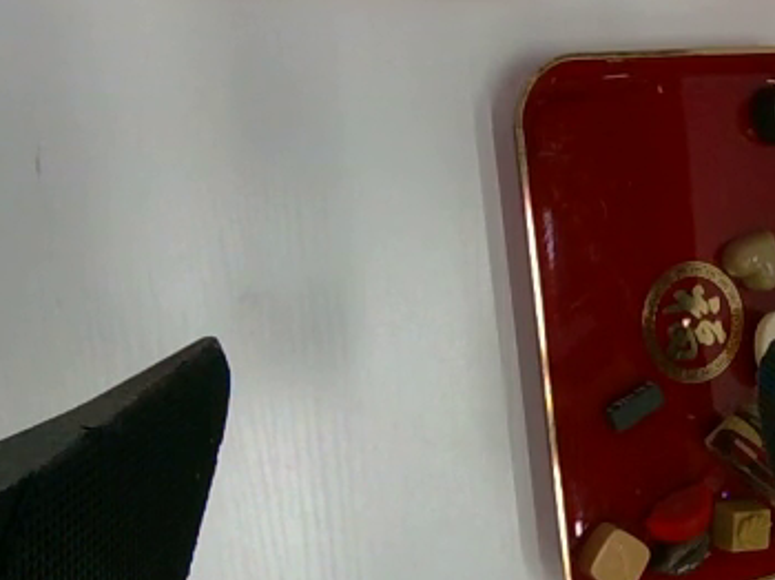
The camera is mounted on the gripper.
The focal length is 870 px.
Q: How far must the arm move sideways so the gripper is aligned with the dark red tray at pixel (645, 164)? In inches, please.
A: right: 2.5 inches
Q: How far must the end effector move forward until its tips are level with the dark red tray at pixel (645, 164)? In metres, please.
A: approx. 0.197 metres
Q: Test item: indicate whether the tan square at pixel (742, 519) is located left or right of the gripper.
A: right
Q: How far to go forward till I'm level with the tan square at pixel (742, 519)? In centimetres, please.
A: approx. 7.6 centimetres
